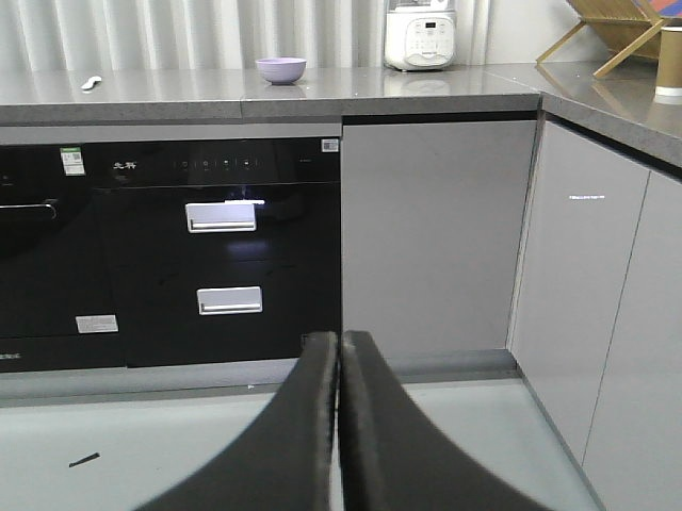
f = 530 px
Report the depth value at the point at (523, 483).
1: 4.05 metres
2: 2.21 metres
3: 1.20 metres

3: 1.20 metres

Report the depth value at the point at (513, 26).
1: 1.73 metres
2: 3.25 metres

1: 1.73 metres

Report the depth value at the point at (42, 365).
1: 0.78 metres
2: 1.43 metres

2: 1.43 metres

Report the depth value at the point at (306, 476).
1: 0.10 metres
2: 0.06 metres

2: 0.06 metres

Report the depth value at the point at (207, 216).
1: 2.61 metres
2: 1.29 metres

2: 1.29 metres

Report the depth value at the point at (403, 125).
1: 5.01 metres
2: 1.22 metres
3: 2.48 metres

2: 1.22 metres

